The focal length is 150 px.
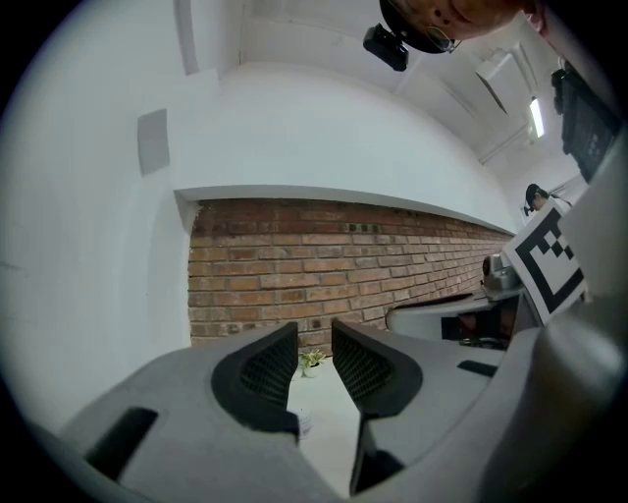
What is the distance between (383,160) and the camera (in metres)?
0.67

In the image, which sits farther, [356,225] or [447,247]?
[447,247]

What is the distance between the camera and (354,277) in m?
0.64

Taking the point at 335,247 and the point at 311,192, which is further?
the point at 335,247

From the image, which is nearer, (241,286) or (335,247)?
(241,286)

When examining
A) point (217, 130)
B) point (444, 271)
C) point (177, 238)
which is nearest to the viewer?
point (177, 238)

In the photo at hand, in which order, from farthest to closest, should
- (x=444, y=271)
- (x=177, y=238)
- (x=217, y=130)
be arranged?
1. (x=444, y=271)
2. (x=217, y=130)
3. (x=177, y=238)

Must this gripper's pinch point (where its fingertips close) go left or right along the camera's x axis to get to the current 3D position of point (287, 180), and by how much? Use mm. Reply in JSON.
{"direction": "left", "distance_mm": 104}

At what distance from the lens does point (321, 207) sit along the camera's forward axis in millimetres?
687

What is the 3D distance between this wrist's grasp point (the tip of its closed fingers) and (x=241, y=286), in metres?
0.51

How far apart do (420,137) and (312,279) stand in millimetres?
1467

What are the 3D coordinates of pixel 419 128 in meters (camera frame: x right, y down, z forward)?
(1.017, -1.176, 0.992)

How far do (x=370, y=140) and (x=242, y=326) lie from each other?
3.572 ft

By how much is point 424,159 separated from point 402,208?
17.55 inches

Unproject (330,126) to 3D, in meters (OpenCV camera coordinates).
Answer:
(0.090, -0.658, 0.645)

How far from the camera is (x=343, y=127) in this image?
0.67 metres

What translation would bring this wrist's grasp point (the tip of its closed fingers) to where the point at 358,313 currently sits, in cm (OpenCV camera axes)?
(18.9, 22.0, 49.1)

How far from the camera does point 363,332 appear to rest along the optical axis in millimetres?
79

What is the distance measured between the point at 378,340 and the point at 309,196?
60.3cm

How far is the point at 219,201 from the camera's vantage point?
584 millimetres

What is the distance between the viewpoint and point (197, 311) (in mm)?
462

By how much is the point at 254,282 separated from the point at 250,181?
1.229 ft

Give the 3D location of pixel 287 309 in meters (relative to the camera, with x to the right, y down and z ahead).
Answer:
(-0.096, 0.227, 0.544)

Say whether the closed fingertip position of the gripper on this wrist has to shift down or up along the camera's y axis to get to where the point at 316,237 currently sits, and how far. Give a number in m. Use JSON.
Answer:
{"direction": "up", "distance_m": 0.114}

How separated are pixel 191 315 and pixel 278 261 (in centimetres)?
41.0

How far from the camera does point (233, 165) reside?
47.2 cm

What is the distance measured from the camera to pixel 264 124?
554mm
